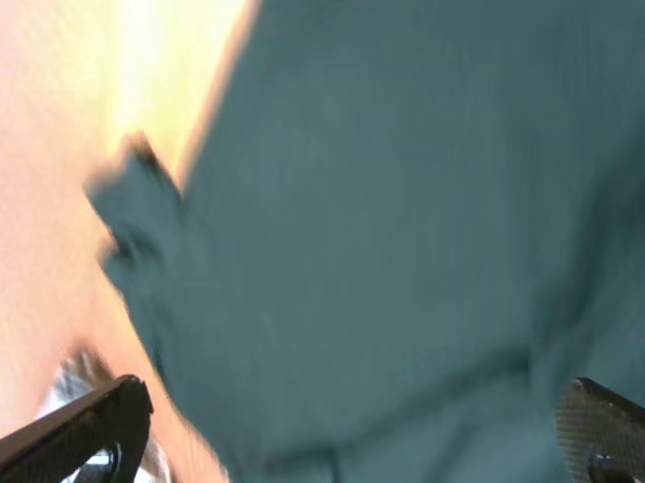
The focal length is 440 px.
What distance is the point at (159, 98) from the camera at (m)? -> About 0.393 metres.
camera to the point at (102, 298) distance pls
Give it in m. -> It's 0.625 metres away.
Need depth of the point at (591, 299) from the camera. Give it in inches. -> 7.7 inches.
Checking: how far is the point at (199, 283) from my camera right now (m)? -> Approximately 0.435 metres.
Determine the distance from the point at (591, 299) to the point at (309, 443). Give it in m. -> Somewhere around 0.276 metres.
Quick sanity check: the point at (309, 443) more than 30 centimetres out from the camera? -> yes
